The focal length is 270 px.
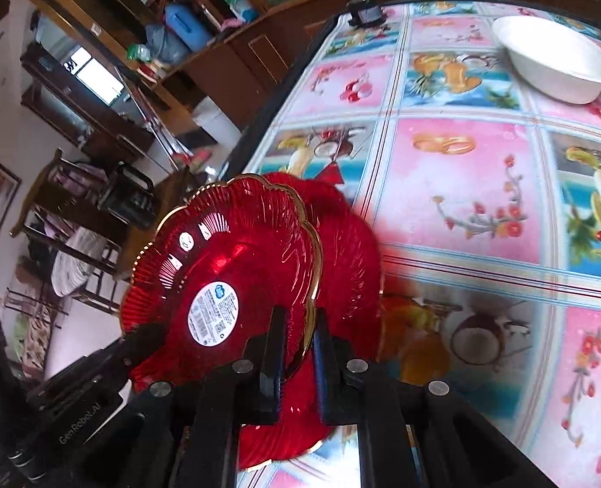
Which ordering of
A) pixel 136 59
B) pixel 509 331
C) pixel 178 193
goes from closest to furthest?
pixel 509 331
pixel 178 193
pixel 136 59

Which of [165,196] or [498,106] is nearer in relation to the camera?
[498,106]

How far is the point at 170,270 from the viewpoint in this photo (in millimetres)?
202

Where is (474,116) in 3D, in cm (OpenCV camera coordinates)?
(15.5, -11.3, 18.3)

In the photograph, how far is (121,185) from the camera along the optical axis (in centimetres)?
80.4

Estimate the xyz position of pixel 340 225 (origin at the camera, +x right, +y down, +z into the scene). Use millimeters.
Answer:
(22, -10, 148)

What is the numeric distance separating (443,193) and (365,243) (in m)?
0.088

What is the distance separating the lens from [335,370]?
77 millimetres

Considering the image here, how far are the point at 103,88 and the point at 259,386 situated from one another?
453.6cm

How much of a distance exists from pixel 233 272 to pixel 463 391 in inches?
6.74

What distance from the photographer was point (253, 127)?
1.102 ft

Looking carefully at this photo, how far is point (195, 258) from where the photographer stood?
8.10 inches

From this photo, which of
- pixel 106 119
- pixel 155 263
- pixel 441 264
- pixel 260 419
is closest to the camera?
pixel 260 419

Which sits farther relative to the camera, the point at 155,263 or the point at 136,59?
the point at 136,59

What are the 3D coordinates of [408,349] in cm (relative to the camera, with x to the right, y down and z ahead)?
(6.4, 6.2, 14.1)

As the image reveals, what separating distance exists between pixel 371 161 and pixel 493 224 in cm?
11.3

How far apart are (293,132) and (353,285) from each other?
218mm

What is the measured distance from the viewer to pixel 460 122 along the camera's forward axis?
18.8 cm

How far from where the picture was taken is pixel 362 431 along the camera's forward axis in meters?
0.055

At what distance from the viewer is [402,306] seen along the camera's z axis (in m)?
0.154

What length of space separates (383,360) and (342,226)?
8.3 cm

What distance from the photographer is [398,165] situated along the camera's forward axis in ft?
0.658

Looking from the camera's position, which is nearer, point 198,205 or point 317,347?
point 317,347
